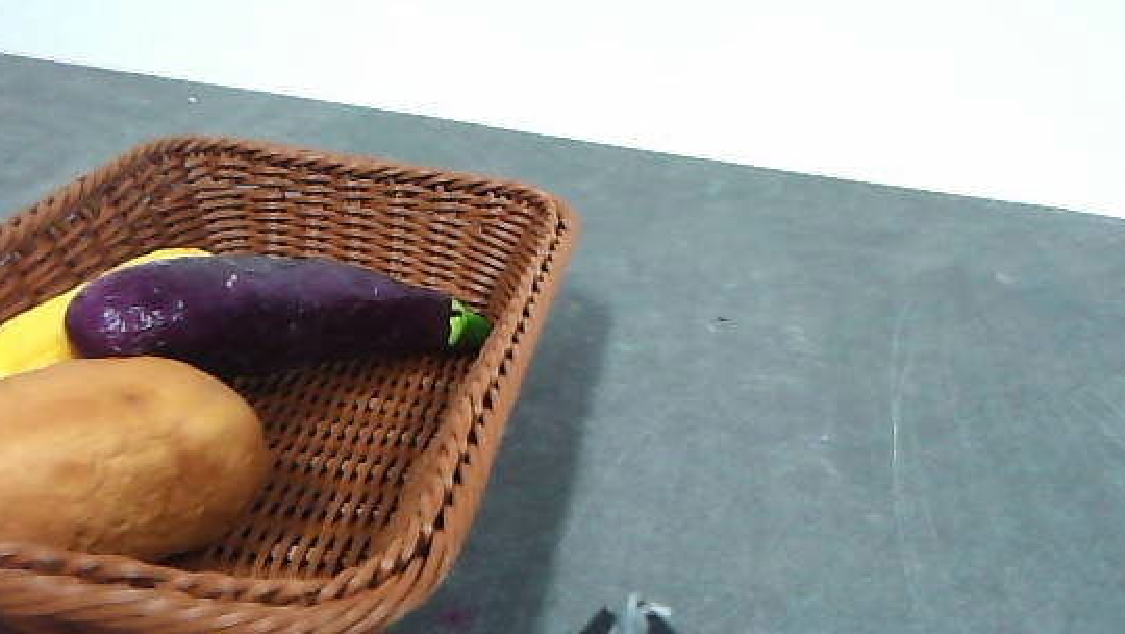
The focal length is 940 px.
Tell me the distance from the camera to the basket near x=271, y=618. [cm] 19.7
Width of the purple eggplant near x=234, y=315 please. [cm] 3.7
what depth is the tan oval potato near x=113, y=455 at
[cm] 23.0
